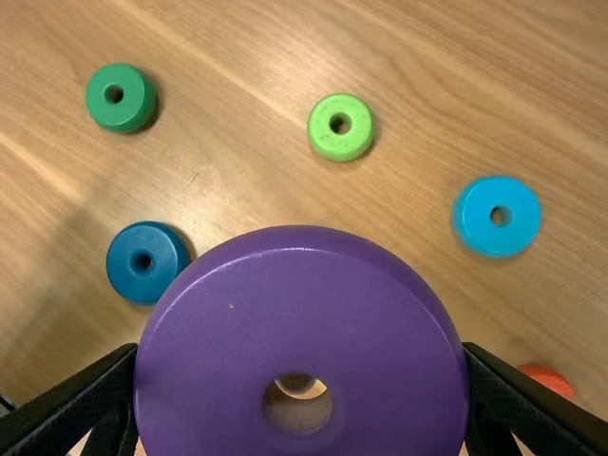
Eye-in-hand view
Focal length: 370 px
### distance camera the spot at pixel <504, 273>
A) 28.8 centimetres
B) 19.1 centimetres
A) 28.8 centimetres

### From this vantage point, how far off is the spot at pixel <25, 142>?
A) 33.0 centimetres
B) 52.5 centimetres
A) 33.0 centimetres

### Please tell me the depth of the spot at pixel <531, 28> as seen from the camera.
A) 9.1 centimetres
B) 13.5 centimetres
C) 29.4 centimetres
D) 19.9 centimetres
C) 29.4 centimetres

### What depth does the camera see the spot at pixel <171, 120> at?
A) 31.9 centimetres
B) 88.7 centimetres
C) 53.2 centimetres
D) 19.1 centimetres
A) 31.9 centimetres

### Depth reading at the spot at pixel <454, 392>?
A) 3.5 centimetres
B) 1.9 centimetres
C) 6.6 centimetres
D) 1.0 centimetres
C) 6.6 centimetres

### At what distance from the camera does the spot at pixel <380, 242> appear?
A) 62.6 centimetres
B) 29.8 centimetres
B) 29.8 centimetres

